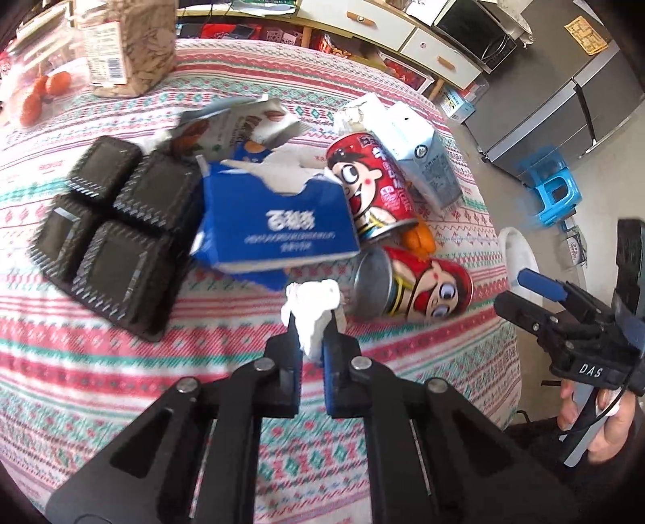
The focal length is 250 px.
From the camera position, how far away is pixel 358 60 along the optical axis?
2.528 ft

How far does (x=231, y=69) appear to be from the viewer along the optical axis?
21.8cm

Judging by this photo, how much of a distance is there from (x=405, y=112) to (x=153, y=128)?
203 millimetres

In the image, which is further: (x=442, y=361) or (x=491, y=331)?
(x=491, y=331)

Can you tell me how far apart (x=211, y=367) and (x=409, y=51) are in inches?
50.02

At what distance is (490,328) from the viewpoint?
0.722ft

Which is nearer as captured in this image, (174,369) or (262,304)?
(174,369)

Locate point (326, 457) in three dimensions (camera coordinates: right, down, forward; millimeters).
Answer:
(10, 139, 127)

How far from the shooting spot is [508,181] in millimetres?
1188

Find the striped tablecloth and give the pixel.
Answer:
[80,382]

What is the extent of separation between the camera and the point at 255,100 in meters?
0.121

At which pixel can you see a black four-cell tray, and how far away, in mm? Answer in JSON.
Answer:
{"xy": [109, 233], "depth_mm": 98}

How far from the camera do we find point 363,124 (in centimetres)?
18.9

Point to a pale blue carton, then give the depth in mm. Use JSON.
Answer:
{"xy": [428, 160], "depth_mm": 150}

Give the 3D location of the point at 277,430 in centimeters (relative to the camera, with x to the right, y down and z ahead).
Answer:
(-2.2, 11.1, 12.6)

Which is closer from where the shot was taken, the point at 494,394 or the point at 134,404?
the point at 134,404

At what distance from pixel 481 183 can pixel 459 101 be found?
0.535 meters

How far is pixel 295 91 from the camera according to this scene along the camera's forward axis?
238 mm

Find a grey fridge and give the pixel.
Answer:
(564, 100)

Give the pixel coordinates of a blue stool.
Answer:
(551, 190)

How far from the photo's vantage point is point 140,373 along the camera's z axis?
0.108 meters

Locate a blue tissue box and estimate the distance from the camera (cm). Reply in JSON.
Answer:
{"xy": [277, 225], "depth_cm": 12.4}

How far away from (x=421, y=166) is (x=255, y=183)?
0.113 metres
